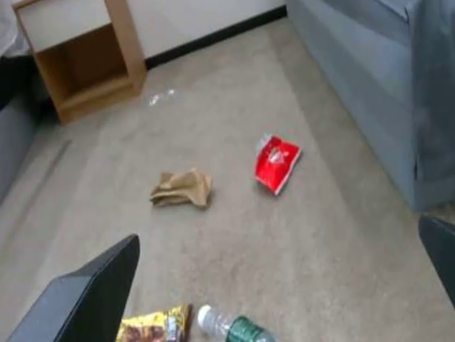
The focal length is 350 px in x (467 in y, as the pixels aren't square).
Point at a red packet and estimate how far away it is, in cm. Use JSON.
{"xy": [277, 155], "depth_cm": 91.6}
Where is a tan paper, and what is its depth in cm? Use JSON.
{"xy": [192, 185], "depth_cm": 91.8}
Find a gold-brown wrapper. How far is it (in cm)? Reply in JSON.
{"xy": [144, 333], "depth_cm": 66.2}
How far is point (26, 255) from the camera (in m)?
1.000
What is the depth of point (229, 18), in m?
1.939
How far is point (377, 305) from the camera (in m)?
0.584
